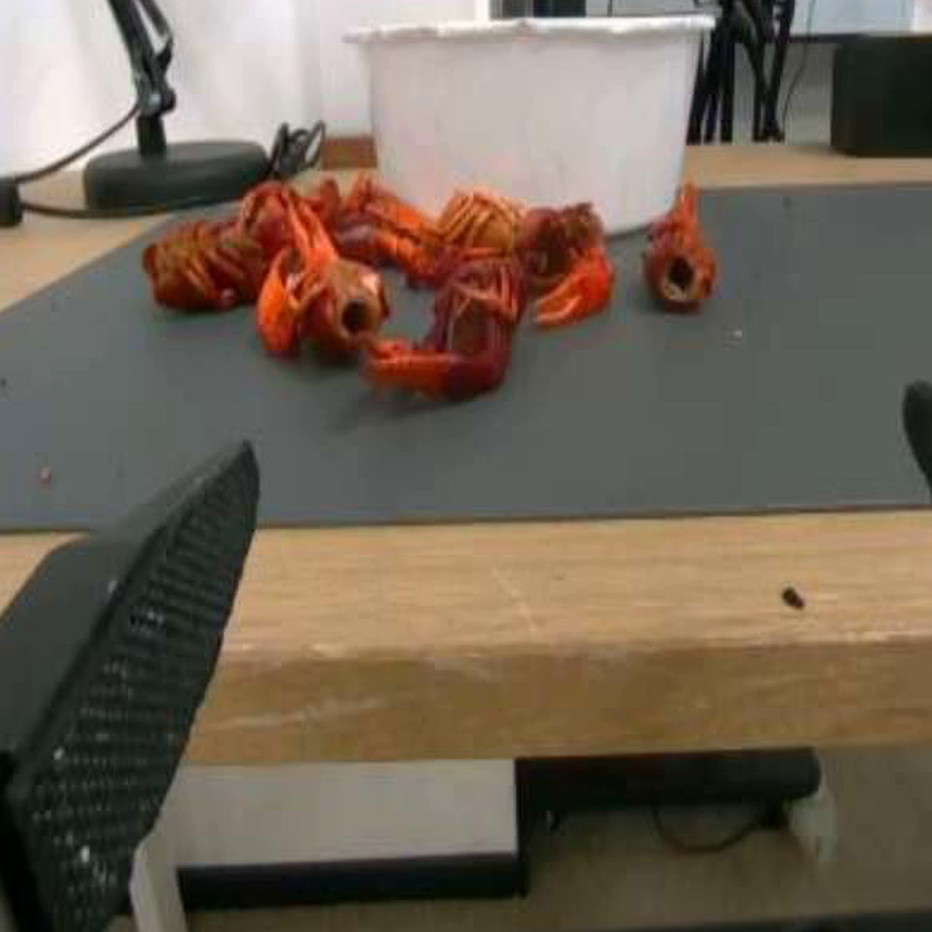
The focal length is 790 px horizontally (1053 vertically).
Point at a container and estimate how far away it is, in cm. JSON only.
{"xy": [550, 112], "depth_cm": 40.5}
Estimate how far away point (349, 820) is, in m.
1.033
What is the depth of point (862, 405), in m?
0.246
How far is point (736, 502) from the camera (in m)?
0.199
